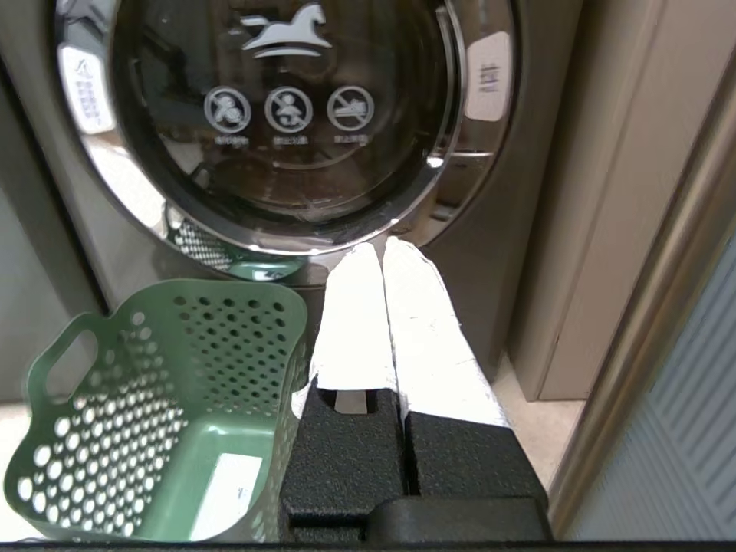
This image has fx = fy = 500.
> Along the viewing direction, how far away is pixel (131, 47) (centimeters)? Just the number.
54.2
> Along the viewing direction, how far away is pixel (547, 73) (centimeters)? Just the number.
60.2
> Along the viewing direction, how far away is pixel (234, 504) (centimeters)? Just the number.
78.1
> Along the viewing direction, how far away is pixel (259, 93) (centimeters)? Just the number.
58.4
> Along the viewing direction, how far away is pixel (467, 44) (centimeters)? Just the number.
56.1
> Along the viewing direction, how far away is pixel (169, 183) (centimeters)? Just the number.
64.2
